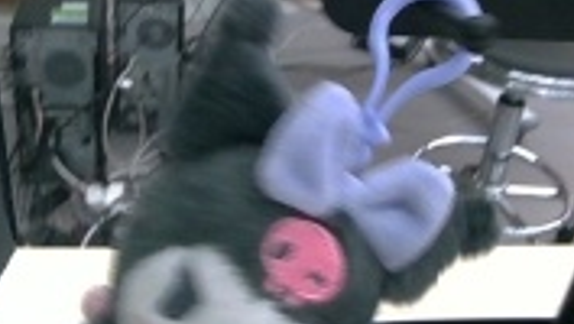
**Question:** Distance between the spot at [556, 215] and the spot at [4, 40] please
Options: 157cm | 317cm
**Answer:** 157cm

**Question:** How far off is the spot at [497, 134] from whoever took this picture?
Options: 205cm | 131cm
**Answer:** 131cm

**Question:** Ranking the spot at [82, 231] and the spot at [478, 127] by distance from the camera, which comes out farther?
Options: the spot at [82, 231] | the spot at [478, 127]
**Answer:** the spot at [478, 127]

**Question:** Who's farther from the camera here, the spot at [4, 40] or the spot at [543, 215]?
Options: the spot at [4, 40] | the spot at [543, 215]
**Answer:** the spot at [4, 40]

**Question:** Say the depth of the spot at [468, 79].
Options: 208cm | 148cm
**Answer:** 208cm

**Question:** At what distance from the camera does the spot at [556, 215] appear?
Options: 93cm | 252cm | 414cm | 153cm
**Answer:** 153cm

